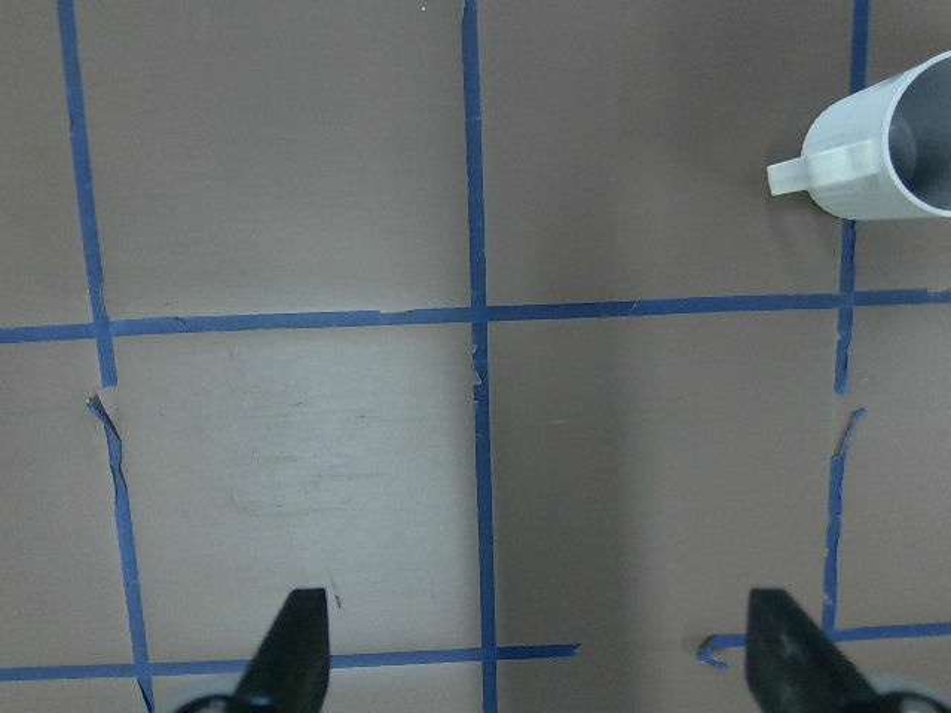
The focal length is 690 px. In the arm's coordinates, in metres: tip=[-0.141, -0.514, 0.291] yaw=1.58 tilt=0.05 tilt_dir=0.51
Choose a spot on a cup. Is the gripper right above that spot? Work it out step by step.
Cup: pixel (872, 162)
Where the gripper would land: (488, 380)
Gap right in the image ≈ 0.194 m
Gap up in the image ≈ 0.125 m
Image right, in the arm's axes = (cos(yaw), sin(yaw)) = (cos(1.58), sin(1.58)) = (-0.009, 1.000)
Image up, in the arm's axes = (-sin(yaw), cos(yaw)) = (-1.000, -0.009)
Move = gap right × image right + gap up × image up = 0.194 × (-0.009, 1.000) + 0.125 × (-1.000, -0.009) = (-0.127, 0.193) m
Target = tip + move = (-0.141, -0.514) + (-0.127, 0.193) = (-0.268, -0.321) m
Distance to move = √((-0.127)² + 0.193²) = 0.231 m
Lined up (within 0.02 m)? 0.231 ≥ 0.02, so no
